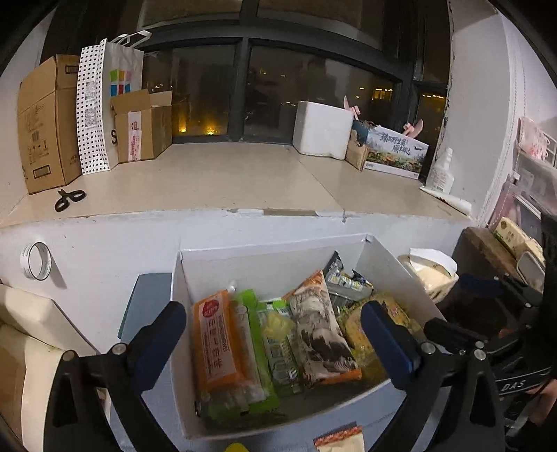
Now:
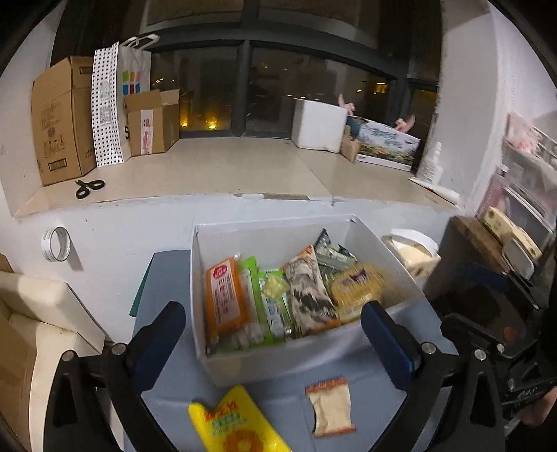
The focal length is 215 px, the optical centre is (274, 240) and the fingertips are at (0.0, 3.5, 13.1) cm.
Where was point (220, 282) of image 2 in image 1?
[210, 323]
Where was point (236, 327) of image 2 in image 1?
[232, 385]
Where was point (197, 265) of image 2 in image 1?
[184, 297]
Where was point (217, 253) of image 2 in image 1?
[207, 284]
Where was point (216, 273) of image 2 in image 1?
[205, 309]
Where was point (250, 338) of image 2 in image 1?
[249, 398]
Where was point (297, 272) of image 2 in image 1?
[304, 308]
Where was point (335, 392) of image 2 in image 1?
[348, 442]
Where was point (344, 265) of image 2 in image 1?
[359, 295]
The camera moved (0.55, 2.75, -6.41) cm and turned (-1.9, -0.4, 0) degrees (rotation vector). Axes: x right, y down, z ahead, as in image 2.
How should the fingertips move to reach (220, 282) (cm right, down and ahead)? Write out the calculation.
Match in image 1: (210, 323)
Lens distortion: too large to triangulate
Estimated depth ≈ 29.2 cm
Right of the camera ≈ -7.6 cm
Down from the camera ≈ 5.9 cm
From the fingertips = (right, down, depth) − fingertips = (-7.6, 5.9, 29.2) − (0.0, 3.5, 13.1) = (-7.6, 2.4, 16.1) cm
Between the fingers? no
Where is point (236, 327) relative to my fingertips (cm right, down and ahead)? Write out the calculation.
Match in image 1: (232, 385)
Lens distortion: too large to triangulate
Estimated depth ≈ 23.1 cm
Right of the camera ≈ -4.4 cm
Down from the camera ≈ 10.1 cm
From the fingertips = (right, down, depth) − fingertips = (-4.4, 10.1, 23.1) − (0.0, 3.5, 13.1) = (-4.4, 6.6, 10.0) cm
Between the fingers? no
